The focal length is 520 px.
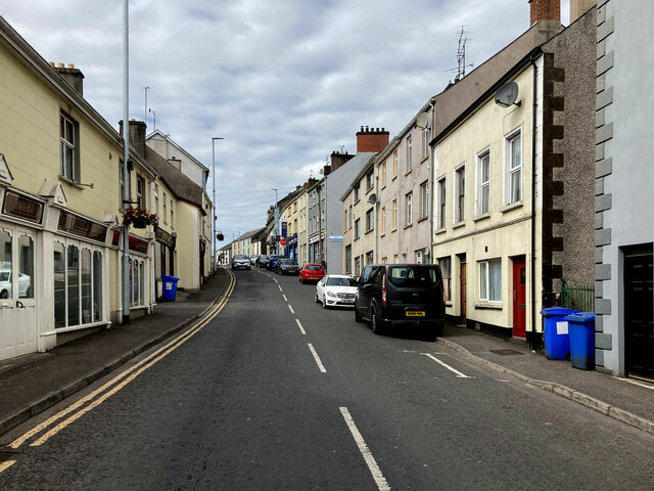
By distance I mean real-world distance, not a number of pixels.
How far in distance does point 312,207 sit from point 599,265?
48418 millimetres

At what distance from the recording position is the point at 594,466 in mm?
4871

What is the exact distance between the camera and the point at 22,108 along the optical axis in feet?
33.7

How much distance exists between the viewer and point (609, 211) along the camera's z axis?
368 inches

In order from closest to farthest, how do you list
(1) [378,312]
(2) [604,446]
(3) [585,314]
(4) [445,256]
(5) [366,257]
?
(2) [604,446] → (3) [585,314] → (1) [378,312] → (4) [445,256] → (5) [366,257]

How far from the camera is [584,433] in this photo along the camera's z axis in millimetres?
5957

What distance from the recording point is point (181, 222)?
1394 inches

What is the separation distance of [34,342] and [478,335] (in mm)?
11419

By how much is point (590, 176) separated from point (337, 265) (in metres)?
37.8

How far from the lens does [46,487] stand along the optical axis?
13.9 feet

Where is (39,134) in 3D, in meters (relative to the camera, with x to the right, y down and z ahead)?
(-6.12, -2.36, 10.98)

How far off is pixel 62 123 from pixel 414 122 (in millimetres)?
15196

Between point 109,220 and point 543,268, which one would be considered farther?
point 109,220

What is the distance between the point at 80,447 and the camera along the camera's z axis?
17.2 feet

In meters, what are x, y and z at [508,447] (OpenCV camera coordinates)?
(1.88, 2.10, 5.37)

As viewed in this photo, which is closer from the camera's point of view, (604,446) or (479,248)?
(604,446)

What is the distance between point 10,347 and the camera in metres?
9.63

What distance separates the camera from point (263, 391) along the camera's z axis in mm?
7699

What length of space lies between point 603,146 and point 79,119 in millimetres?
12224

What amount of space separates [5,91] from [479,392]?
9887mm

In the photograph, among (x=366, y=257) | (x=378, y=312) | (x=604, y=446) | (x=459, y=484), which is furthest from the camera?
(x=366, y=257)

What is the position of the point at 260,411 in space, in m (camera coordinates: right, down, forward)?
(-0.85, 2.11, 6.57)

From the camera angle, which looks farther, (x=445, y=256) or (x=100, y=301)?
(x=445, y=256)
